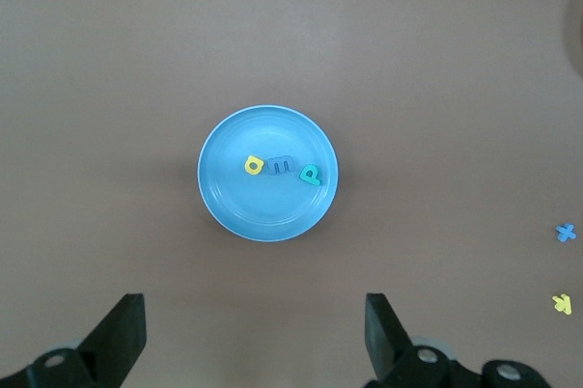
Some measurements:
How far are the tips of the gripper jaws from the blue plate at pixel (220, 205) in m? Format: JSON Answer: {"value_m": 0.387}
